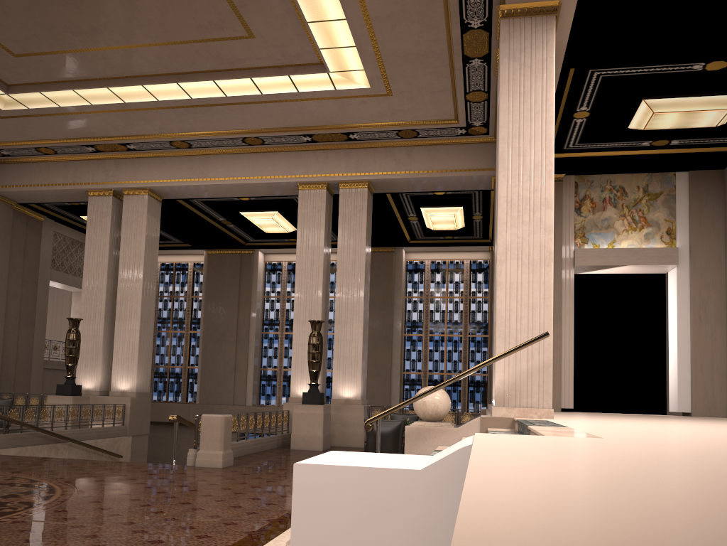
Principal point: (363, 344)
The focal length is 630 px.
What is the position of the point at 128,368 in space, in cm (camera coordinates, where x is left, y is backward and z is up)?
(596, -1589, -60)

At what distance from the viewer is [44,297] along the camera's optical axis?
1930 cm

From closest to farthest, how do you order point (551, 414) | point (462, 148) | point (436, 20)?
point (551, 414)
point (436, 20)
point (462, 148)

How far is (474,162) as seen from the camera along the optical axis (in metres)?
14.5

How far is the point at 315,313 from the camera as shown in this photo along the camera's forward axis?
15.1 meters

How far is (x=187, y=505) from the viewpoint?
6432 millimetres

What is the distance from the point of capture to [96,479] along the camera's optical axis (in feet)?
26.3

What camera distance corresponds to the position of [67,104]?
540 inches

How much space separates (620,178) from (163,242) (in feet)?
51.3

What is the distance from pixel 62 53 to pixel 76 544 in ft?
34.9

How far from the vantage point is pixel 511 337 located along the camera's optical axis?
7884 mm

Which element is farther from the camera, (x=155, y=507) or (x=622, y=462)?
(x=155, y=507)

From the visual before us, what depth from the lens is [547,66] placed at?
319 inches

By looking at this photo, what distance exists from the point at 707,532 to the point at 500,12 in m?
8.71

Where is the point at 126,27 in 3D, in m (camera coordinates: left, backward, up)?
(4.14, -10.91, 5.53)

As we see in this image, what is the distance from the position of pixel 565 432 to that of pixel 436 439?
144 inches

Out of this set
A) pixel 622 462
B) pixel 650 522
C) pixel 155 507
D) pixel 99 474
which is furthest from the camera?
pixel 99 474

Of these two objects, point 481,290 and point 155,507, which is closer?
point 155,507

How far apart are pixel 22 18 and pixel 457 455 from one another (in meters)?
11.7

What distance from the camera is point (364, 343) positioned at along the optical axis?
15.1 metres

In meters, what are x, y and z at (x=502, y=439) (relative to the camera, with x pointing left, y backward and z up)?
(-0.73, -3.31, -0.50)

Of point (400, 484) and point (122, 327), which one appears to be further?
point (122, 327)

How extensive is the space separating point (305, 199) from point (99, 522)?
1120 cm
